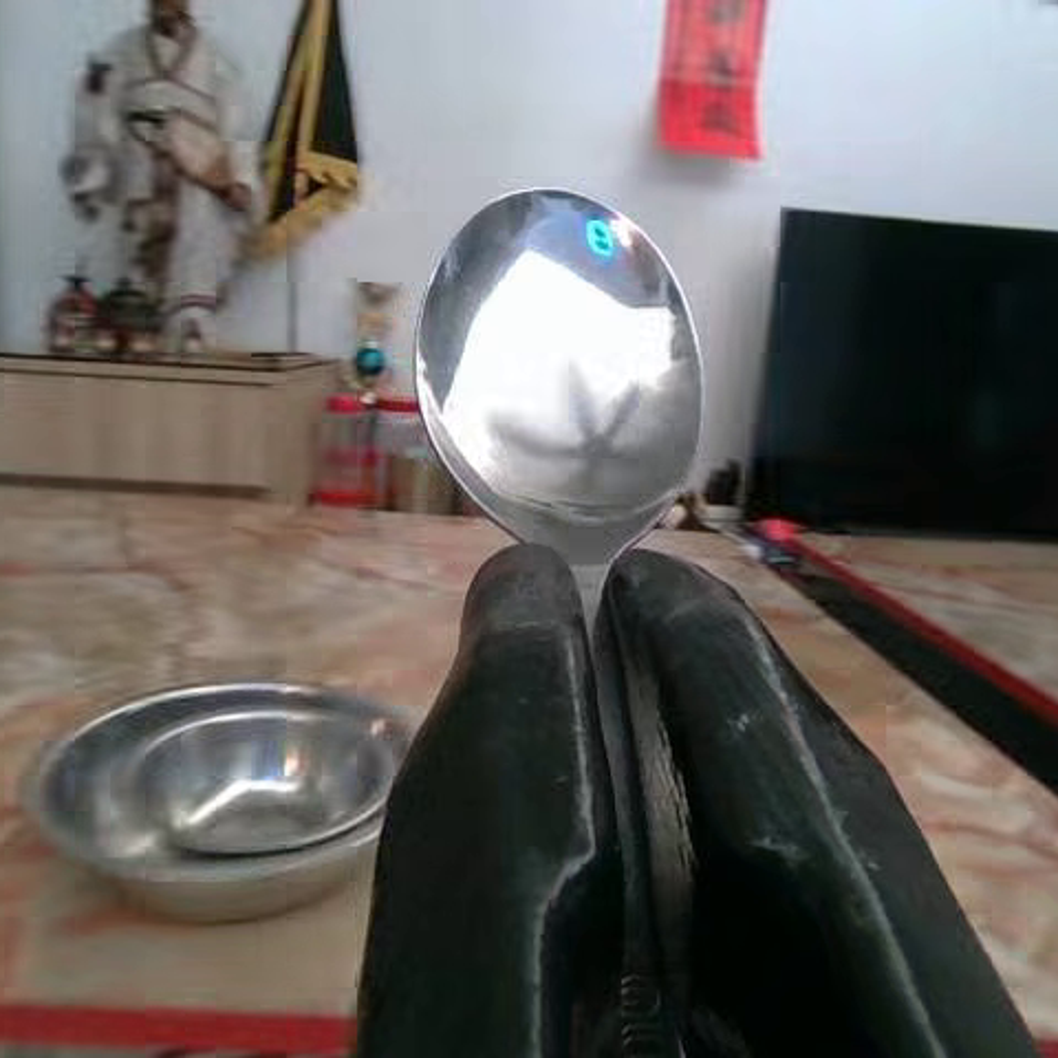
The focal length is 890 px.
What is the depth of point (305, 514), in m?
1.072
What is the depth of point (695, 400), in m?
0.126
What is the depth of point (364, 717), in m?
0.434
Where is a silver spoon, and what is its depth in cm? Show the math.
Pixel: (558, 373)
Edges: (450, 247), (676, 495)
Size in the image = sqrt((676 - 450)^2 + (495 - 247)^2) = 336 px
Physical size ≈ 4.7 cm
Depth = focal length * physical size / size in the image = 890 * 4.7 / 336 = 12.4 cm
